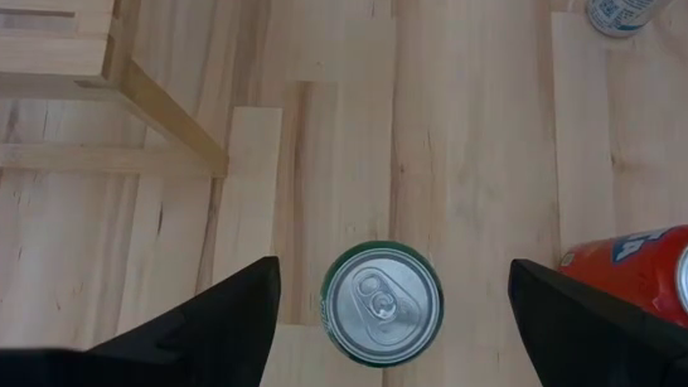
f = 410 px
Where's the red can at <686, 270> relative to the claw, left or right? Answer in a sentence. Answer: The red can at <686, 270> is positioned to the gripper's right.
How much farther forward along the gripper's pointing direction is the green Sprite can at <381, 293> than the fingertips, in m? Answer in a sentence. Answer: The remaining forward travel before the fingers are even with the green Sprite can at <381, 293> is 0.075 m.
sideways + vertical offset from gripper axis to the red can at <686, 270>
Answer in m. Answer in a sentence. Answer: Aligning the claw with the red can at <686, 270> in the tool frame takes 0.151 m right and 0.043 m down.
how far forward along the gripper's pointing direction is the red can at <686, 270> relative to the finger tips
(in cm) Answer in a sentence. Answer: The along-axis distance from the fingertips to the red can at <686, 270> works out to 8.6 cm.
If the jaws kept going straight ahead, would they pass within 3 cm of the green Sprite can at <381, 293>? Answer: No.
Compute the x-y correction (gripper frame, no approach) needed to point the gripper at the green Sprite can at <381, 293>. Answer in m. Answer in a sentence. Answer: The sideways and vertical offset from the gripper's axis to the green Sprite can at <381, 293> is 0.004 m left and 0.049 m down.
